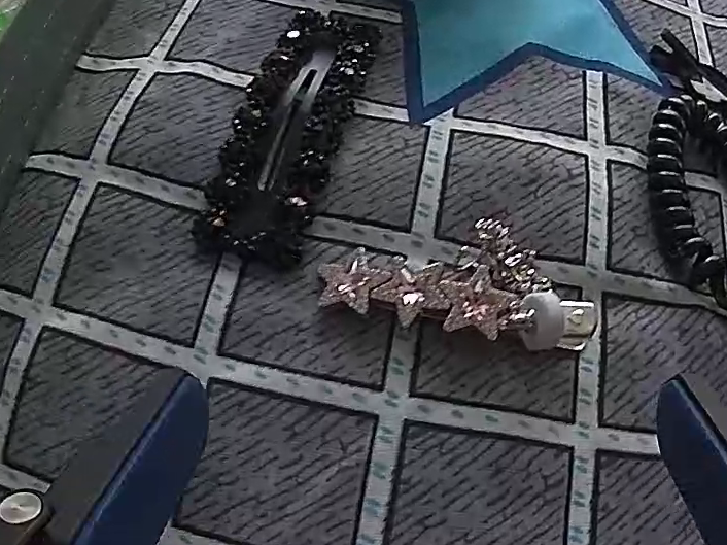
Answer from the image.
Which way would a fan aimed from the black beaded snap clip at the blue star push the air, left or right as seen by the camera?
Answer: right
Does a tool sliding straight from the blue star to the black beaded snap clip move toward the image's left edge?
Answer: yes
After rotating the image 180 degrees, would the silver star barrette be shown lower than the blue star?
Answer: no
If the photo were flipped upside down, which of the blue star or the black beaded snap clip would end up nearer the top edge?
Answer: the black beaded snap clip
